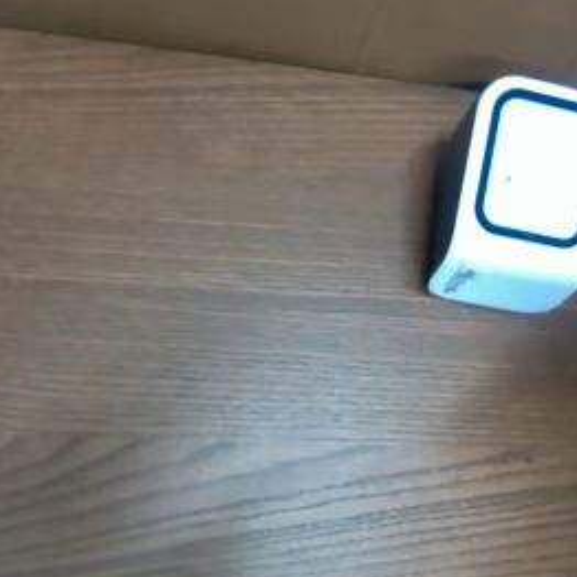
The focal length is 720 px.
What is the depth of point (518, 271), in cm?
42.2
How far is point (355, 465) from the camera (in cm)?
43.1
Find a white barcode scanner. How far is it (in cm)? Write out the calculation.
Pixel: (523, 179)
Edge pixels: (499, 309), (541, 81)
Apparent size = √((541 - 499)² + (309 - 81)²) = 232 px
Physical size ≈ 13.9 cm
Depth = focal length × physical size / apparent size = 720 × 13.9 / 232 = 43.1 cm
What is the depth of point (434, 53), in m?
0.482
